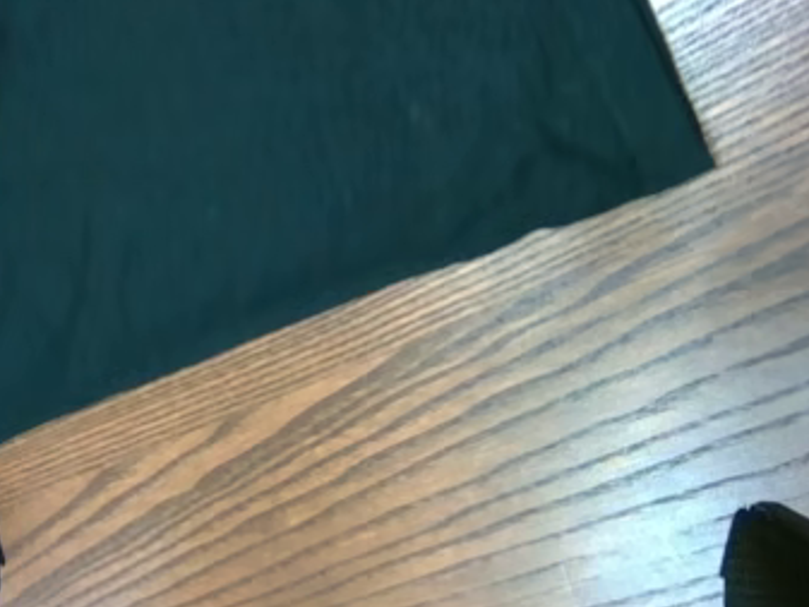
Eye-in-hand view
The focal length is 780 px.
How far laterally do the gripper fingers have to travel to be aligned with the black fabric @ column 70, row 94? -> left: 0.107m
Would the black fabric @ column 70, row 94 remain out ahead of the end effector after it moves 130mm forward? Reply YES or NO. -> YES
